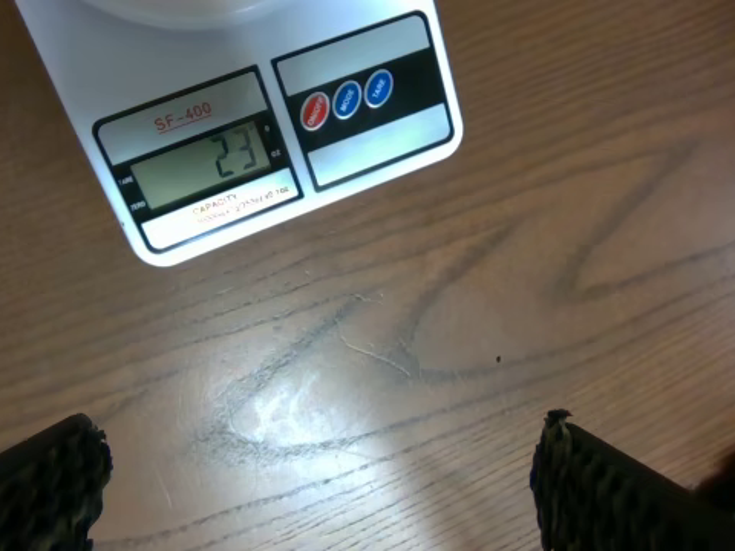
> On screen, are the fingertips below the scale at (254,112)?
yes
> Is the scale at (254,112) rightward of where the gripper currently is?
no
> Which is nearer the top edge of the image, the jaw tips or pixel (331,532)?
the jaw tips
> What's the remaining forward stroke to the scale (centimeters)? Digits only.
13.5
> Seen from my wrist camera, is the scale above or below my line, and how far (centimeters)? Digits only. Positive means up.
4.4
